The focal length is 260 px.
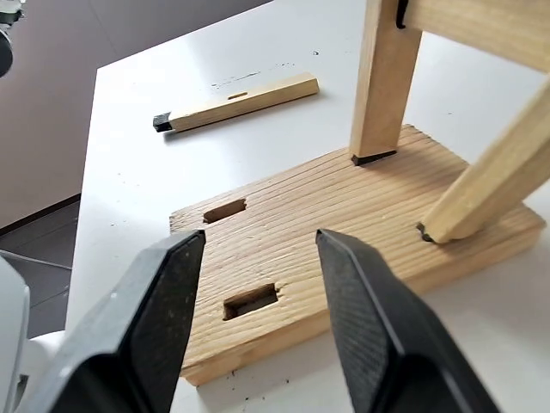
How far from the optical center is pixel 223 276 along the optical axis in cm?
16.8

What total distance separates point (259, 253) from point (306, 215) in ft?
0.147

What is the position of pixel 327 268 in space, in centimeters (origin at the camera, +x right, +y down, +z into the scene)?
(2.0, 1.6, 9.2)

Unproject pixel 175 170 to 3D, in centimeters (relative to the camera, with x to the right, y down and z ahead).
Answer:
(-11.3, -6.0, 30.9)

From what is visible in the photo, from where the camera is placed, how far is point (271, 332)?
0.139m

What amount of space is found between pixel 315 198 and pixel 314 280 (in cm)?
7.1

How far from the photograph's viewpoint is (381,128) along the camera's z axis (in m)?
0.195

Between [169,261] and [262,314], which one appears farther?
[262,314]

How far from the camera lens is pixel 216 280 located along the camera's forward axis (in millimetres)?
167

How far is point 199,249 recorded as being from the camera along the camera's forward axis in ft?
0.317

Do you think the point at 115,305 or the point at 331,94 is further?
the point at 331,94

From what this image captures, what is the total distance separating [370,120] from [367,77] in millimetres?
28

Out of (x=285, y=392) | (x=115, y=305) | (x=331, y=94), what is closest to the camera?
(x=115, y=305)

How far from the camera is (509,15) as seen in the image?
9.5 centimetres

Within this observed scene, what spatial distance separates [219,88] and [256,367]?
41.8 centimetres

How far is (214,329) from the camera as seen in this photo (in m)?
0.146

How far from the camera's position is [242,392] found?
14.7cm

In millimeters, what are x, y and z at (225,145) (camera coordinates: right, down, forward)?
(-55, -92, 317)

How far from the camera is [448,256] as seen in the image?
0.480 ft

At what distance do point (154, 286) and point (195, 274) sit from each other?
29 mm

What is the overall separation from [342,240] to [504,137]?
8.1 centimetres

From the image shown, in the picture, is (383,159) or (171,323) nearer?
(171,323)

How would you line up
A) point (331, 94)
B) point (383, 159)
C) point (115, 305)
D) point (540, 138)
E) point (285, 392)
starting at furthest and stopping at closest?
1. point (331, 94)
2. point (383, 159)
3. point (285, 392)
4. point (540, 138)
5. point (115, 305)
